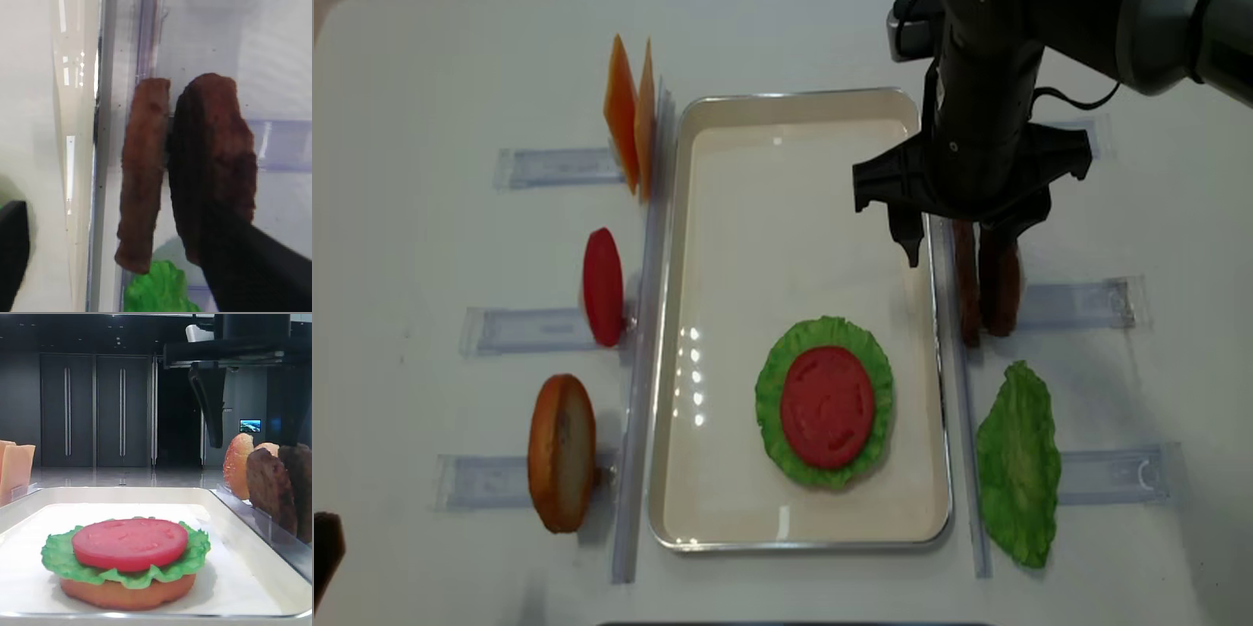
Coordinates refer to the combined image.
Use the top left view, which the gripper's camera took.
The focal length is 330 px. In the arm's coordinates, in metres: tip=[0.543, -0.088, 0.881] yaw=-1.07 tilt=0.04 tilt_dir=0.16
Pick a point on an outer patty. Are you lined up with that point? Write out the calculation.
Outer patty: pixel (213, 151)
Going straight down, the gripper lands at: (113, 204)
Offset right in the image ≈ 0.036 m
Offset up in the image ≈ 0.025 m
Image right, in the arm's axes = (cos(yaw), sin(yaw)) = (cos(-1.07), sin(-1.07)) = (0.480, -0.877)
Image up, in the arm's axes = (-sin(yaw), cos(yaw)) = (0.877, 0.480)
Move = offset right × image right + offset up × image up = 0.036 × (0.480, -0.877) + 0.025 × (0.877, 0.480) = (0.039, -0.020) m
Goal = tip + move = (0.543, -0.088) + (0.039, -0.020) = (0.582, -0.108) m
Distance to move = √(0.039² + (-0.020)²) = 0.044 m
Lined up (within 0.02 m)? 0.044 ≥ 0.02, so no
